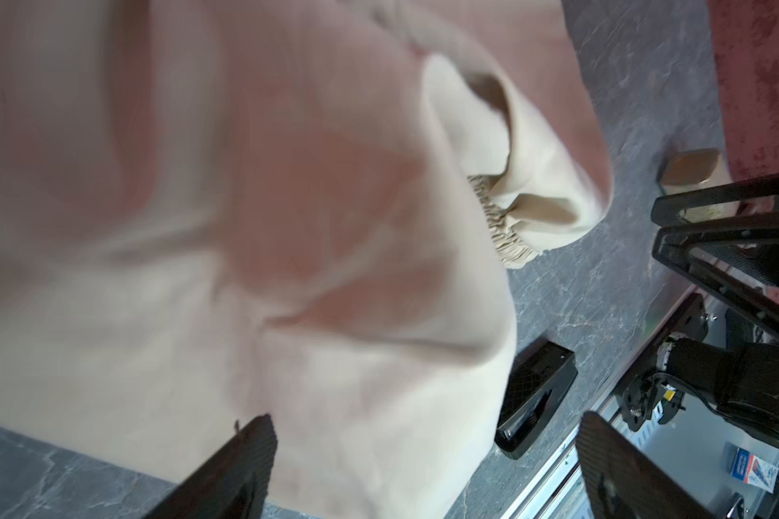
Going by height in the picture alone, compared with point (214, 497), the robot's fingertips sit higher.
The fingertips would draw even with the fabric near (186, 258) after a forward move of 3.8 in.
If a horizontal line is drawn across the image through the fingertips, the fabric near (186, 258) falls above it.
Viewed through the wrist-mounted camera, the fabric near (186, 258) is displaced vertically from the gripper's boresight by 0.2 in up.
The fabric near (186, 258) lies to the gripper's left.
